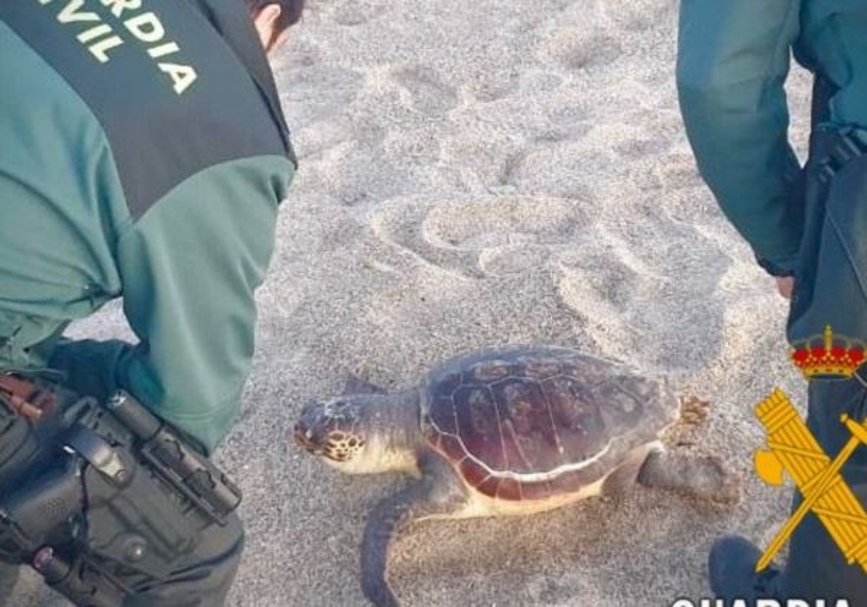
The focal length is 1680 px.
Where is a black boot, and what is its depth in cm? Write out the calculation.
Pixel: (740, 571)
Edge pixels: (711, 548), (778, 599)
Span in the image = sqrt((778 - 711)^2 + (599 - 548)^2) = 84 px
Actual span ≈ 14.0 cm
Depth = focal length * actual span / span in the image = 1680 * 14.0 / 84 = 280.0 cm
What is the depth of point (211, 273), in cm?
261.3
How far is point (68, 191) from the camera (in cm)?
240.9
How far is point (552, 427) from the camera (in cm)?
302.2
